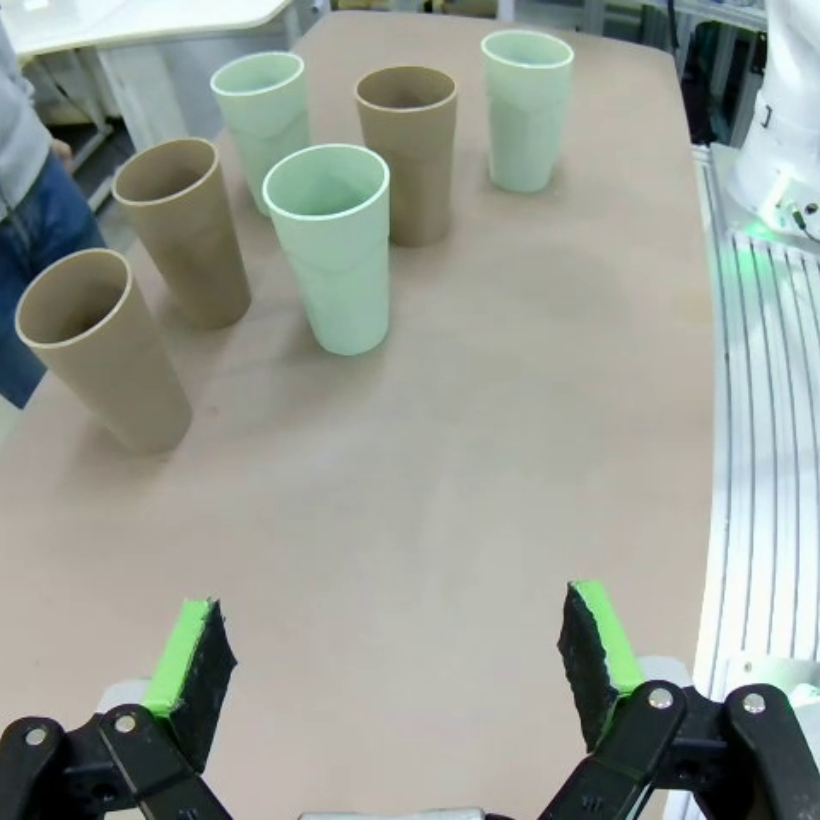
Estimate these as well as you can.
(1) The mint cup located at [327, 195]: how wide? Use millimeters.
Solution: The mint cup located at [327, 195]: about 75 mm.
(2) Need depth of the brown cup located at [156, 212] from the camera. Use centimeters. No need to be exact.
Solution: 43 cm.
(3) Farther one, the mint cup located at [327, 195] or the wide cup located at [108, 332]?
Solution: Probably the mint cup.
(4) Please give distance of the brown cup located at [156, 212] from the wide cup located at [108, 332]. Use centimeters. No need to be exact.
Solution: ~12 cm
